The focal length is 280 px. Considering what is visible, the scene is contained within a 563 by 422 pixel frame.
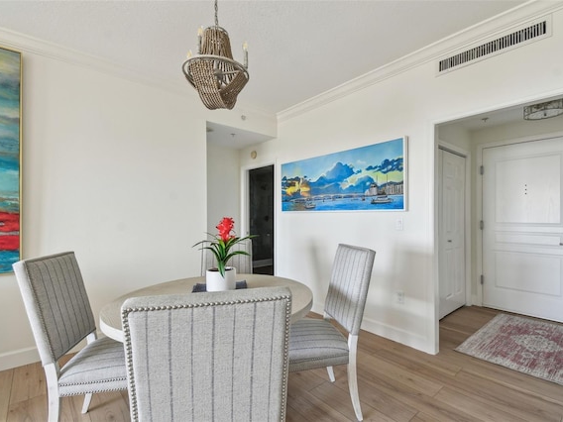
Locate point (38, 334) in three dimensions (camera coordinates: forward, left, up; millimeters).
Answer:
(1319, 1109, -563)

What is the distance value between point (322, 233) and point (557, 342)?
7.82 feet

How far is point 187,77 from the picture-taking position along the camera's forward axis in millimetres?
1493

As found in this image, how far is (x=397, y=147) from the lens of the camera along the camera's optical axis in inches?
104

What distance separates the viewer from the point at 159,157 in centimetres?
297

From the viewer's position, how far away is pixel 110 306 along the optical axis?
1491 mm

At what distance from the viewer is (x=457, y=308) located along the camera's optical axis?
3455 mm

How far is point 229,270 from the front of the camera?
1.65 metres

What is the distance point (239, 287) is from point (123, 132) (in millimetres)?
2023

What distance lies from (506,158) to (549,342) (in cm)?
204

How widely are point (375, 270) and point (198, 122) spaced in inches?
99.5

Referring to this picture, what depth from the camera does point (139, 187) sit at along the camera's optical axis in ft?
9.34

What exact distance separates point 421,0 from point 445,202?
209 cm

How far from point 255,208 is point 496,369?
3671 mm

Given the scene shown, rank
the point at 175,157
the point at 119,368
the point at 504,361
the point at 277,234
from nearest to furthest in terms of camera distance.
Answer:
the point at 119,368, the point at 504,361, the point at 175,157, the point at 277,234

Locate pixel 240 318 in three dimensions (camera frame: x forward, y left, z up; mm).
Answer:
(876, 126, -332)

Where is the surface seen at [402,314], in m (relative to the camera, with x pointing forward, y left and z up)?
(2.64, -1.15, -0.98)

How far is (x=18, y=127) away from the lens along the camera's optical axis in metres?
2.27

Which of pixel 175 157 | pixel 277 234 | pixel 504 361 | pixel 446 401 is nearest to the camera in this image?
pixel 446 401

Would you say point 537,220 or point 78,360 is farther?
point 537,220

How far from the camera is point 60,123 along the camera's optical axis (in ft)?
8.11

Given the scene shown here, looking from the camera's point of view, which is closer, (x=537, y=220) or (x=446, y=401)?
(x=446, y=401)
